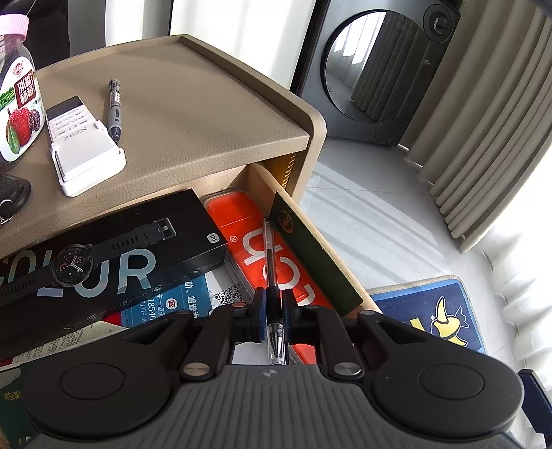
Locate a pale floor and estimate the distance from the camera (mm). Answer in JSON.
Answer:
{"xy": [397, 220], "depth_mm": 839}

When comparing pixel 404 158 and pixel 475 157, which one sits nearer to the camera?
pixel 475 157

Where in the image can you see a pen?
(270, 263)

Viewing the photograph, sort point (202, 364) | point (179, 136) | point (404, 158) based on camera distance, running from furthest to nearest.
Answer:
point (404, 158) → point (179, 136) → point (202, 364)

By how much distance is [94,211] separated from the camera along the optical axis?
5.04 inches

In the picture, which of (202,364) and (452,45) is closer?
(202,364)

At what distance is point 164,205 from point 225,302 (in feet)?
0.317

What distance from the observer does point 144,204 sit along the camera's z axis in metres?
0.197

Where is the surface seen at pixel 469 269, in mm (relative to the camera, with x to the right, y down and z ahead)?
(768, 151, 782)

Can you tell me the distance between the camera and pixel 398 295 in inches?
25.22

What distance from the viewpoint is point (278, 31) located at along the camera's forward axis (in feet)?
2.197

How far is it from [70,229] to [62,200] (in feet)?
0.207

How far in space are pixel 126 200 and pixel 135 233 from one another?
47 mm

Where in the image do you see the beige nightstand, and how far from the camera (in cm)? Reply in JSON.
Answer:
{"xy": [193, 113], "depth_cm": 18.7}

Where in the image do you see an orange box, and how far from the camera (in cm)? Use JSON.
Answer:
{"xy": [242, 220], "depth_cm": 23.8}

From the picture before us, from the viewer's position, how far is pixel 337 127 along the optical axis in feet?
3.254

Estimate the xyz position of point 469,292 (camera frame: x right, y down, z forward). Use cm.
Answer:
(71.6, 22.3, 71.9)

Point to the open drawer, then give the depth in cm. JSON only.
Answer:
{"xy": [328, 250], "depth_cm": 19.9}

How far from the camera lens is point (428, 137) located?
99.3 centimetres

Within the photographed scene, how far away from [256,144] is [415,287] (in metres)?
0.698

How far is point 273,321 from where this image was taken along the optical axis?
0.389 feet

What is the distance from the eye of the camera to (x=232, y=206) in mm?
246
